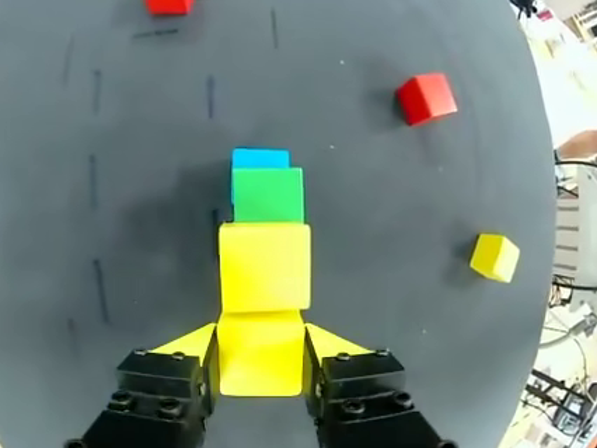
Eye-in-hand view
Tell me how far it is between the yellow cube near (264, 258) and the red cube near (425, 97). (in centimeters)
15.9
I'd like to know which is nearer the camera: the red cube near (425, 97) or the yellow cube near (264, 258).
yellow cube
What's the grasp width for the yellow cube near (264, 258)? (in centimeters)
3.0
